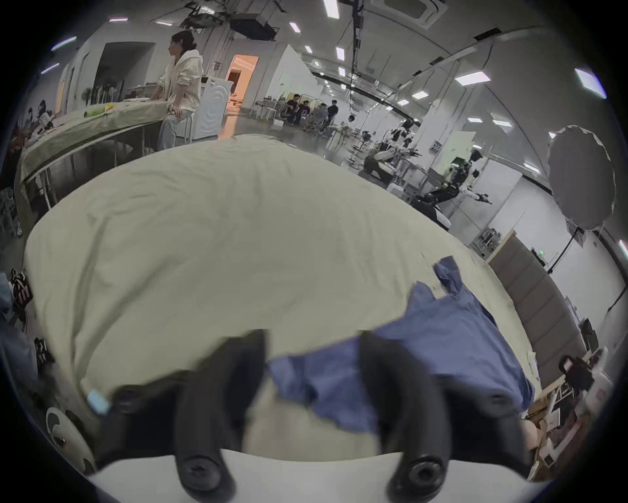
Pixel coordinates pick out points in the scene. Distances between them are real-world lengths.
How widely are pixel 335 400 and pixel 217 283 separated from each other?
0.18 meters

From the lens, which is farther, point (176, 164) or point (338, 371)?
point (176, 164)

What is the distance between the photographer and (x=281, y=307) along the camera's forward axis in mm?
209

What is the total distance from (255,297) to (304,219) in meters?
0.21

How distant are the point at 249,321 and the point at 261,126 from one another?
5195 millimetres

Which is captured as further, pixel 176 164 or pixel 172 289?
pixel 176 164

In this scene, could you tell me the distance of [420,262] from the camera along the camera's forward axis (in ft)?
1.51

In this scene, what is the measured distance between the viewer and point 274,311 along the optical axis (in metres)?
0.20

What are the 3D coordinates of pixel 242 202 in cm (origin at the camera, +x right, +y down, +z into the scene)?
(-14.0, -9.8, 33.8)

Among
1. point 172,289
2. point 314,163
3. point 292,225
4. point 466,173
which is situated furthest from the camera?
point 466,173

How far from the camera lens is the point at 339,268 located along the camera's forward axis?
0.30 meters

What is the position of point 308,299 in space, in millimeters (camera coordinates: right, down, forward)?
(-7, 60, 234)

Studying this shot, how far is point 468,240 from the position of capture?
2.39 meters

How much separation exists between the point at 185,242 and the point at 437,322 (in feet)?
1.40

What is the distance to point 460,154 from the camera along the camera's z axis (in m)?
2.64

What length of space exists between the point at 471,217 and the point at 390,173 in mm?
1906

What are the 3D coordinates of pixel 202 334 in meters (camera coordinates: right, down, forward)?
(-0.108, 0.079, 0.148)

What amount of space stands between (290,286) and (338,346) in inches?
3.80

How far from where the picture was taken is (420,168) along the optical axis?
126.41 inches

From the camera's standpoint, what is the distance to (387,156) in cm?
351.1

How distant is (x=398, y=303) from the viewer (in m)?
0.29

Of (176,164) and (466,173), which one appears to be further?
(466,173)

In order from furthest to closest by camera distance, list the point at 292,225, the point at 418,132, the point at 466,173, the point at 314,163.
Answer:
the point at 418,132, the point at 466,173, the point at 314,163, the point at 292,225
